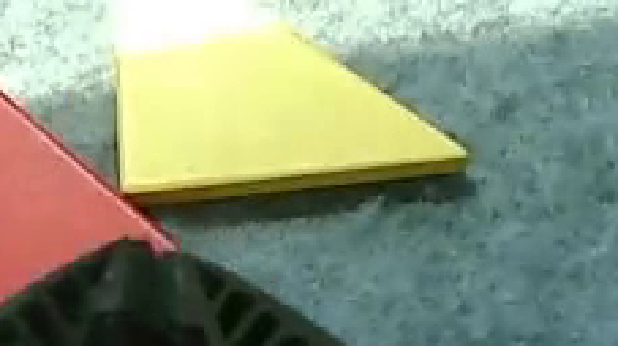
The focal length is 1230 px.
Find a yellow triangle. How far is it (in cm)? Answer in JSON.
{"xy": [238, 110], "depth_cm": 24.1}
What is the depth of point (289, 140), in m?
0.236
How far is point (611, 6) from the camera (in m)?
0.251
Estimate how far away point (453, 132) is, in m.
0.241
